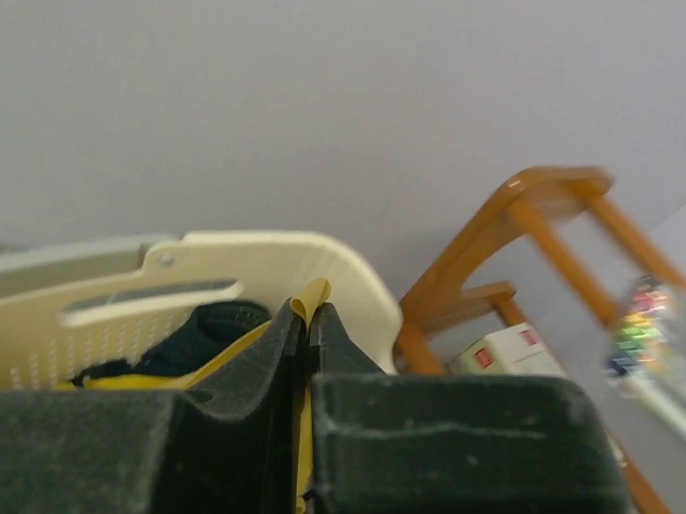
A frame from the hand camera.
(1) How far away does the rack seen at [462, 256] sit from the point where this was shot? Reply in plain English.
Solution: Looking through the camera, the rack seen at [462, 256] is about 11.6 in away.
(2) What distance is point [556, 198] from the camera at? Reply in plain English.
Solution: Measured from the camera, point [556, 198] is 11.2 in away.
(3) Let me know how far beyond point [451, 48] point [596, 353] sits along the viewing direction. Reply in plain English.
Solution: In this image, point [596, 353] is behind point [451, 48] by roughly 8.8 in.
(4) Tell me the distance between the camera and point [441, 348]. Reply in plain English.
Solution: Along the camera's viewing axis, point [441, 348] is 14.8 in out.
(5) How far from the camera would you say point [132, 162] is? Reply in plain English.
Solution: The depth at point [132, 162] is 15.4 in.
